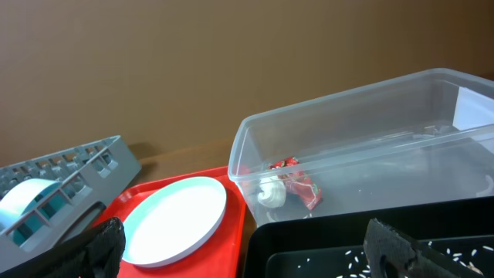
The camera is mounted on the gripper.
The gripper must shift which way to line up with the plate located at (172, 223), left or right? Pretty sure it's left.
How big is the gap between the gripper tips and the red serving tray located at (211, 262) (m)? 0.255 metres.
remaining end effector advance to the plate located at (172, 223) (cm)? 24.0 centimetres or so.
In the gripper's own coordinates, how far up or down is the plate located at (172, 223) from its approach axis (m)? It's 0.225 metres down in the gripper's frame.
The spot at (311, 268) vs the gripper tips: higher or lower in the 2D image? The spot at (311, 268) is lower in the 2D image.
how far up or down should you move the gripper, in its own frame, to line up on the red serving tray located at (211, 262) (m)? The gripper should go 0.202 metres down.
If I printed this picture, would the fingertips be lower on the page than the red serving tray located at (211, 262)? No.
